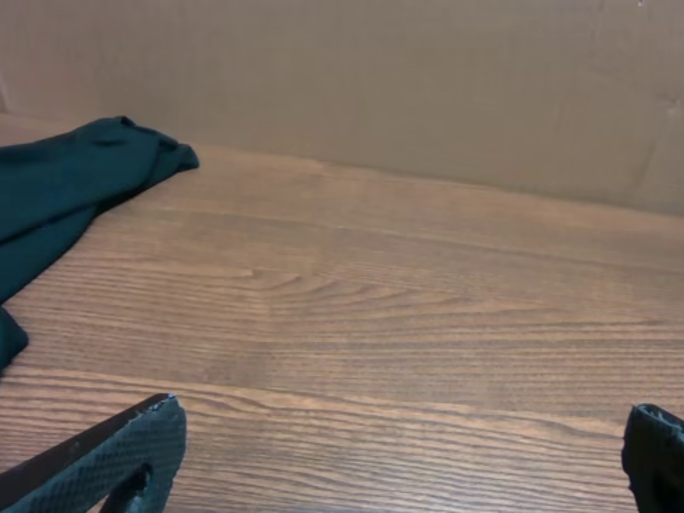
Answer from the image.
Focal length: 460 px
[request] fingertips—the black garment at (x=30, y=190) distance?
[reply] Straight-line range from the fingertips to the black garment at (x=30, y=190): 43.0 cm.
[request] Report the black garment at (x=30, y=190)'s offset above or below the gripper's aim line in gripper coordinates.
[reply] The up/down move of the end effector in its own frame that lines it up with the black garment at (x=30, y=190) is 4.5 cm down.
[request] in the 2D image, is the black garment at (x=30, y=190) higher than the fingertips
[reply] Yes.
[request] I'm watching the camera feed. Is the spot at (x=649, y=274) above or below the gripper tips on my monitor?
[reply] In the image, the spot at (x=649, y=274) is above the gripper tips.
